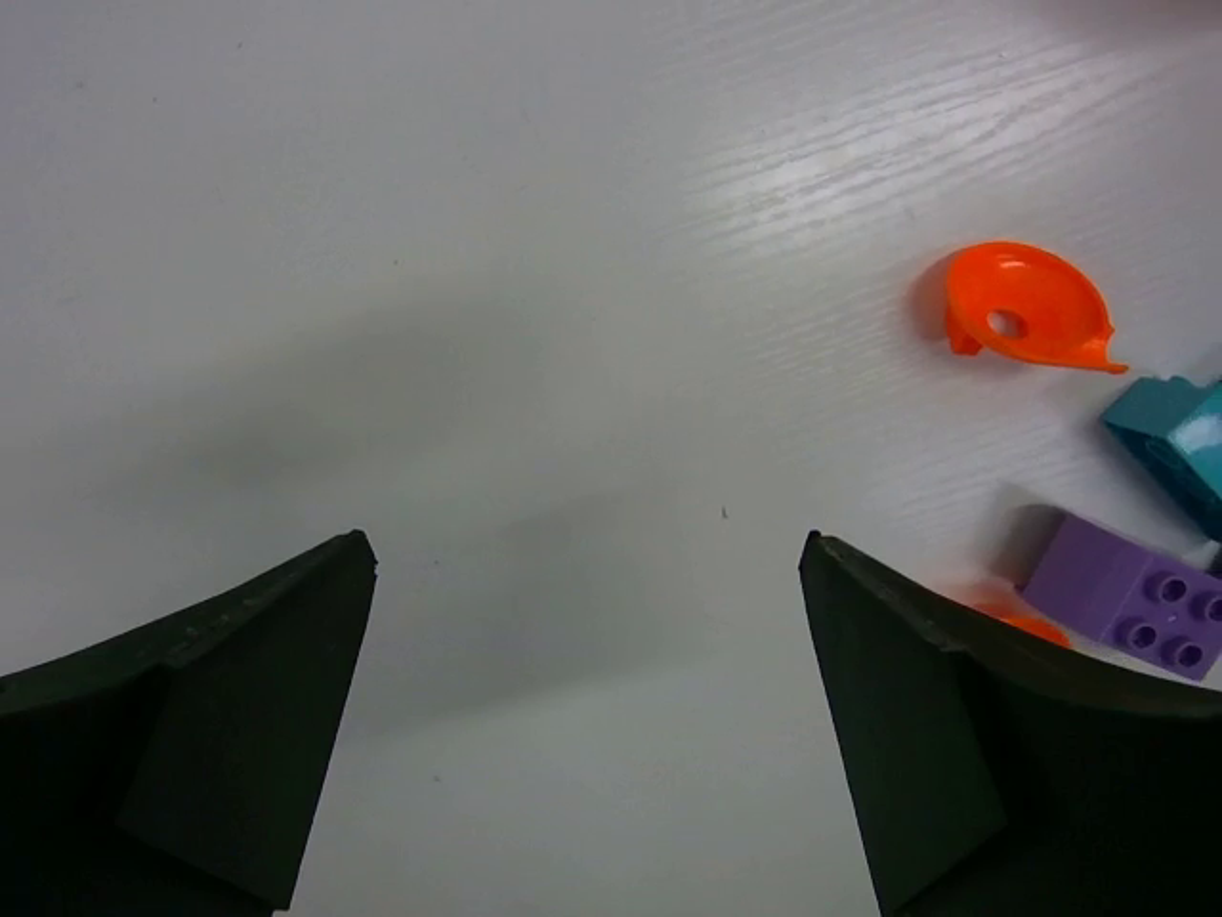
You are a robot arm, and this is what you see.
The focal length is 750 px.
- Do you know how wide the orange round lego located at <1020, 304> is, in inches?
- 1.8 inches
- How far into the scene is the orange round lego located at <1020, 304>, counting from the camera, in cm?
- 22.7 centimeters
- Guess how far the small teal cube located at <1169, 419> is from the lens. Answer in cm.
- 22.0 centimeters
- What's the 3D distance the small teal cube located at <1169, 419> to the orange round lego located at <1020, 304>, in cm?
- 5.4 centimeters
